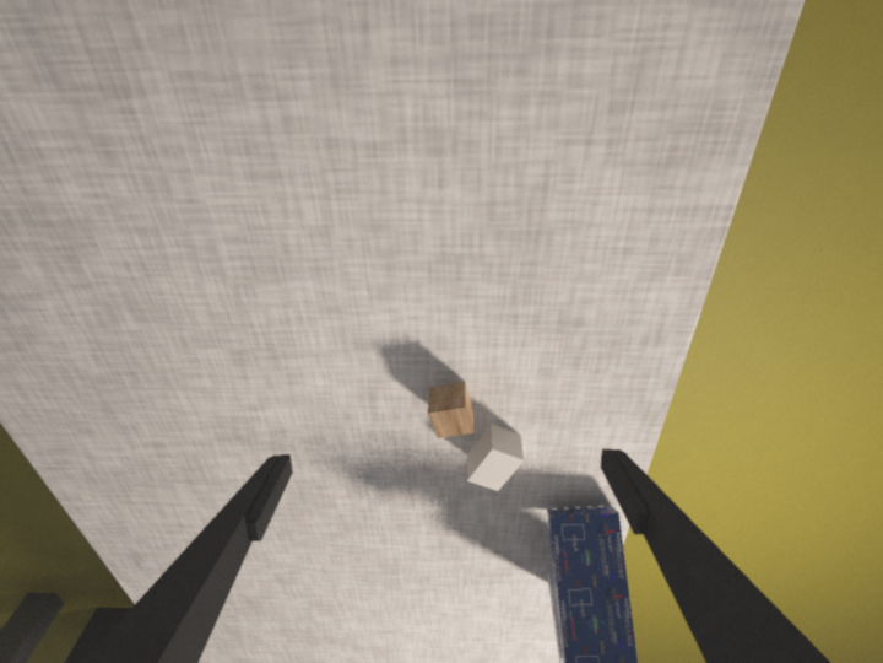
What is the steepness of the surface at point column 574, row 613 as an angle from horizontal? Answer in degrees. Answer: 44°
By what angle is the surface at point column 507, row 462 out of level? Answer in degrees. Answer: 1°
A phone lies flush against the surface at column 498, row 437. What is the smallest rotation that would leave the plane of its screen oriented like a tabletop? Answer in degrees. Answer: 90°
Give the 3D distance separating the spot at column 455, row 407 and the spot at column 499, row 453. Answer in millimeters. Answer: 64 mm
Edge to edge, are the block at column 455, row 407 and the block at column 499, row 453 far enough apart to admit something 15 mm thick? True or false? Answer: true
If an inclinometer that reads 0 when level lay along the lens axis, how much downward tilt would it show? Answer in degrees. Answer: 55°
